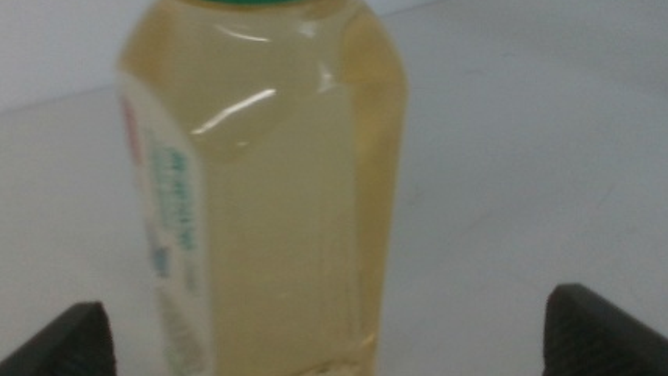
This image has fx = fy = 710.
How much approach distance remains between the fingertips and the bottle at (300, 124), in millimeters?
86 millimeters
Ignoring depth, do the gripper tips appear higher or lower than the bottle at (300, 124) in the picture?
lower
